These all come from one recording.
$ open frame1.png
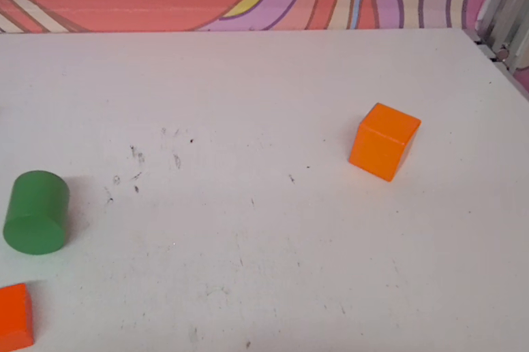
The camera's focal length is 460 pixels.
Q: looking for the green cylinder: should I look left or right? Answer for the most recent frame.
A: left
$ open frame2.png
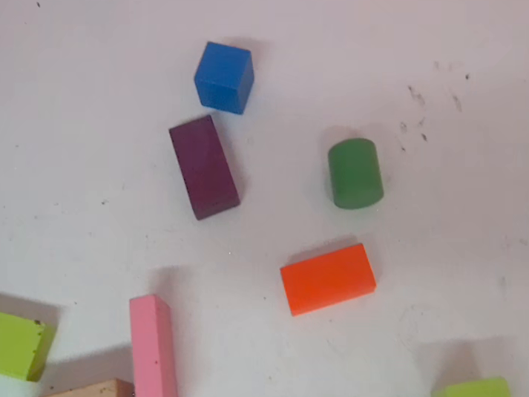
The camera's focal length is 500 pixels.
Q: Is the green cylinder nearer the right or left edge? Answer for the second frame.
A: right
